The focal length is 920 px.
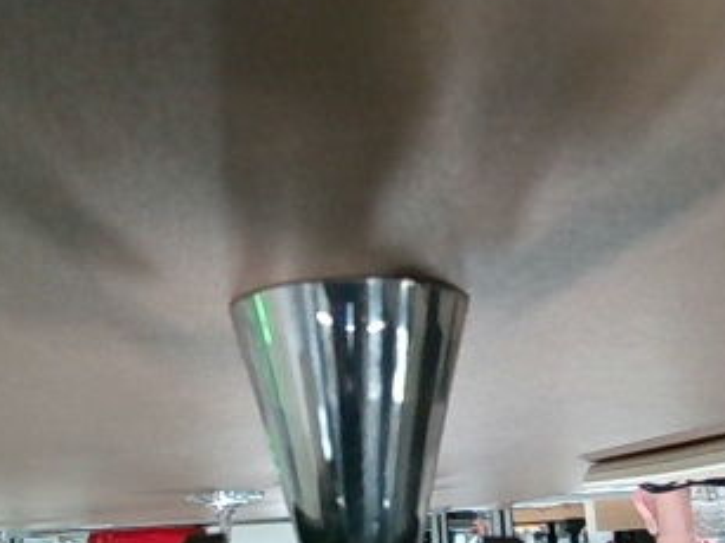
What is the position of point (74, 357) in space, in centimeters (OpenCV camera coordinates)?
(-5.9, 1.8, 19.2)

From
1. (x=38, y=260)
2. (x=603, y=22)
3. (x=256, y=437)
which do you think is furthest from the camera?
(x=256, y=437)

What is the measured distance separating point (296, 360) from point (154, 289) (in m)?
0.02

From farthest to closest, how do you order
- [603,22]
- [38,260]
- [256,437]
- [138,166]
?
[256,437] > [38,260] > [138,166] > [603,22]

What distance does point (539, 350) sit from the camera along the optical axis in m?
0.20

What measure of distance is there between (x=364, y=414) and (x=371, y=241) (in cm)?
3.3

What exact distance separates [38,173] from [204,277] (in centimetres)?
4.5

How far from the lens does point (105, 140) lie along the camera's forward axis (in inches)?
3.47

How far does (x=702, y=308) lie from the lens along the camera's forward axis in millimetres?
169

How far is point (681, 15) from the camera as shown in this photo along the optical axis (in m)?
0.07

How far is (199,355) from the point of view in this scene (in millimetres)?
193

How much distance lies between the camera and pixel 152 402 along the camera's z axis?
252 mm

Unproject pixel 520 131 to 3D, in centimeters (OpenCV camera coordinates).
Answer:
(1.5, -1.4, 8.8)

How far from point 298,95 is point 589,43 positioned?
25 millimetres

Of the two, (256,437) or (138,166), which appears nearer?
(138,166)

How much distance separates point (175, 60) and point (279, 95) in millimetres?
10

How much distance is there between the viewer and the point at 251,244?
0.395ft

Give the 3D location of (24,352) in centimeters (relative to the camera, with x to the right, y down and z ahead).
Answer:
(-6.7, 1.6, 18.4)

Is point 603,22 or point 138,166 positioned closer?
point 603,22

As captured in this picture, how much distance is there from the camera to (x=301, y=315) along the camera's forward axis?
5.57 inches

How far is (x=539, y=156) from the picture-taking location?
0.311ft
